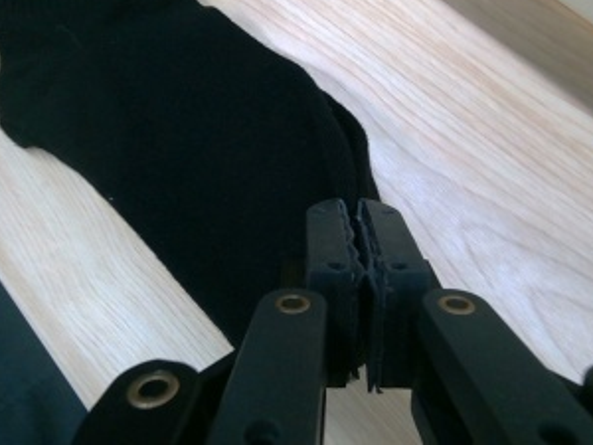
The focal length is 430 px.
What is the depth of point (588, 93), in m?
0.140
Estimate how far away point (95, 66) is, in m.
0.165
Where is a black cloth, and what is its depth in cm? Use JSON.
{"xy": [204, 135], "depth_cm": 14.7}
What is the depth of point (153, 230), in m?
0.146
